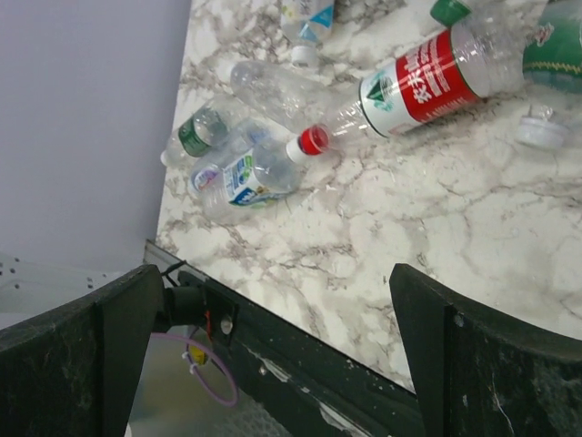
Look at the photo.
I wonder if point (30, 241) is further away from the camera than point (128, 310). Format: JSON -> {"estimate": true}
Is point (473, 219) or point (316, 335) the nearer one? Format: JSON -> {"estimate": "point (473, 219)"}
camera to point (510, 298) distance pls
Report lengths in centimeters. Format: JSON -> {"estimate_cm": 30.9}
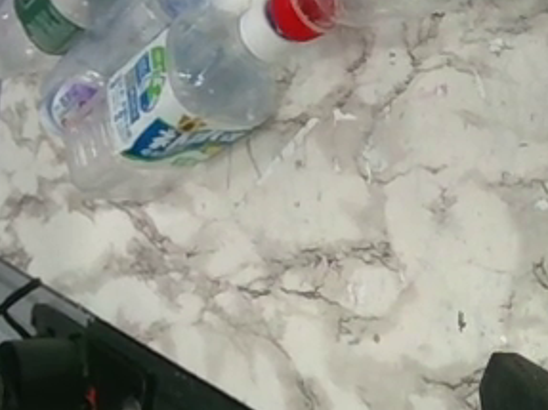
I wonder if point (189, 185) is further away from the camera than point (415, 180). Format: JSON -> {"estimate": true}
Is point (186, 130) or point (33, 159) the nearer one? Format: JSON -> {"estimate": "point (186, 130)"}
camera to point (167, 266) distance pls
Report lengths in centimeters. Format: JSON -> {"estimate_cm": 56.6}
